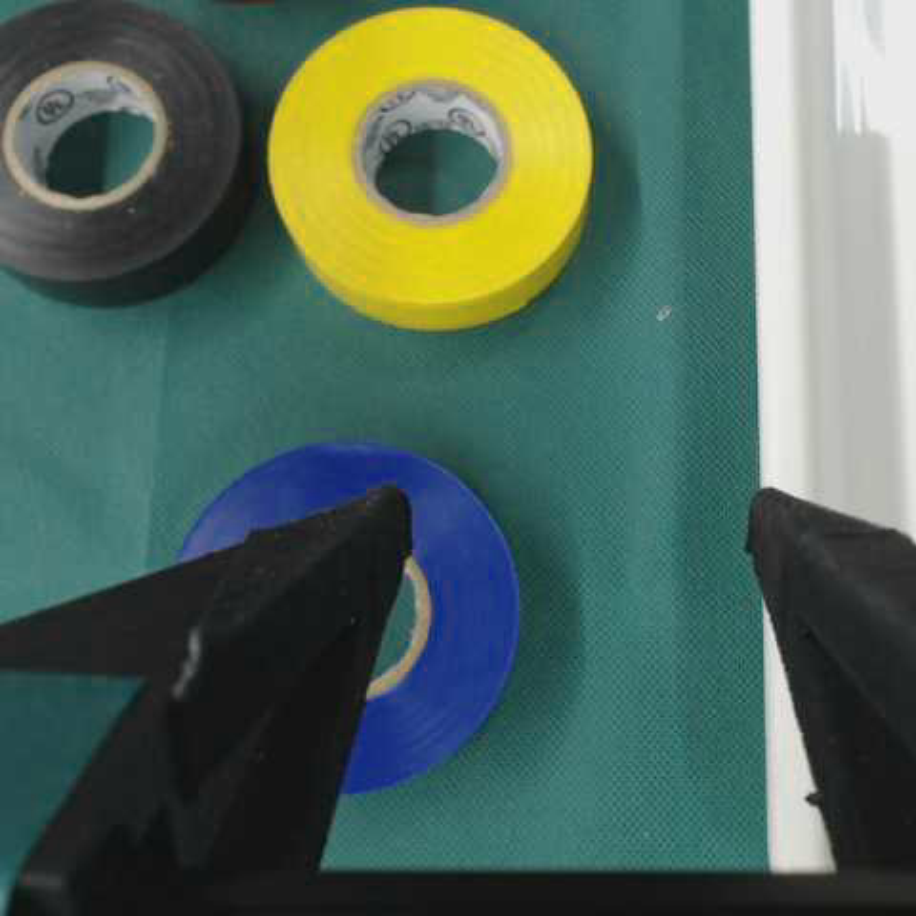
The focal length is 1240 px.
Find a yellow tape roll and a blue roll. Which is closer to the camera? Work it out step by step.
Yellow tape roll: at (409, 71), depth ≈ 28.7 cm
Blue roll: at (413, 726), depth ≈ 25.8 cm
Comparison: 25.8 < 28.7
Answer: blue roll
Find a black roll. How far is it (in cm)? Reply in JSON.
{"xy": [86, 58], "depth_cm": 28.5}
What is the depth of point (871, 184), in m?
0.30
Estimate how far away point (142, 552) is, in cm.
28.0
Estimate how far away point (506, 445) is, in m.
0.29
